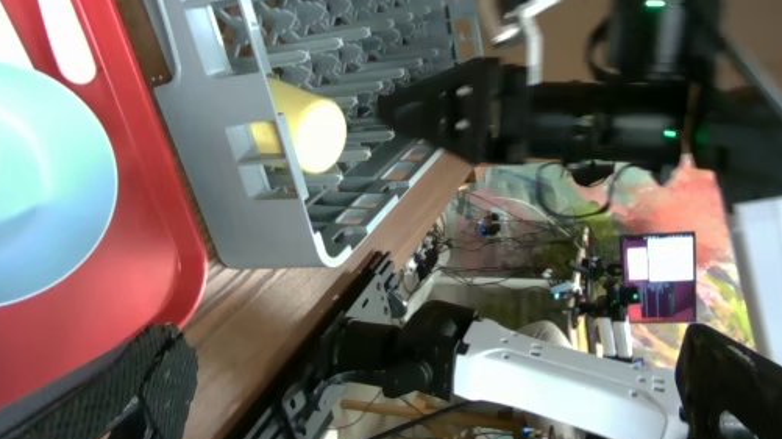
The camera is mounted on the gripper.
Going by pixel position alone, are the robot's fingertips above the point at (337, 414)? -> yes
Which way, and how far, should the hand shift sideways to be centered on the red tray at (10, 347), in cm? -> left 23.8 cm
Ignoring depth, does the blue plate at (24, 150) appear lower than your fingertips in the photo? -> no
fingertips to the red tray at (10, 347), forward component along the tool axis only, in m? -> approx. 0.136 m
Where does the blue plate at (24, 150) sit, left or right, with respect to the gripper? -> left
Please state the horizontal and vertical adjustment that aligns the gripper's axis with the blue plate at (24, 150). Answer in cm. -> left 23.5 cm, then down 4.3 cm
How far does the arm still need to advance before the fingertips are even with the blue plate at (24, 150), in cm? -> approx. 18.9 cm
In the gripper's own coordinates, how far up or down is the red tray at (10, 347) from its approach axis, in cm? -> down 14.0 cm
